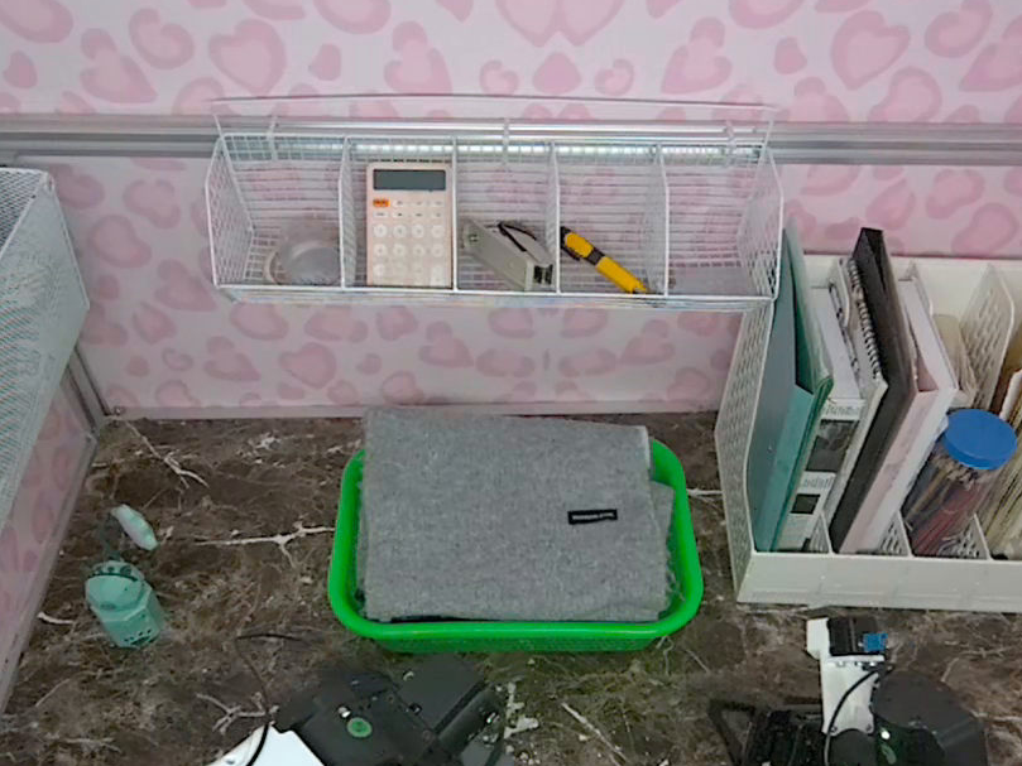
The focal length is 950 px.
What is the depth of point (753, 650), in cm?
100.6
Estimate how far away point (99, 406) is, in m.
1.247
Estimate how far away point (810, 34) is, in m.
0.913
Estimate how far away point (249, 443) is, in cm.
120.5
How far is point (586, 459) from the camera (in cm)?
99.1
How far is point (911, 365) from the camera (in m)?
0.835
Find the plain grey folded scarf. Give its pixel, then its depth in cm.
(464, 514), 97.5 cm
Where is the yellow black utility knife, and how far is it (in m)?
(612, 269), 0.993 m
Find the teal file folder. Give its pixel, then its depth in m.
(791, 394), 0.821 m
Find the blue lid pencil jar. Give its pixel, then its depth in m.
(940, 512), 0.979 m
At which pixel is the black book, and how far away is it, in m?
(868, 261), 0.940 m
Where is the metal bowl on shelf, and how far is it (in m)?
(312, 264), 0.991 m
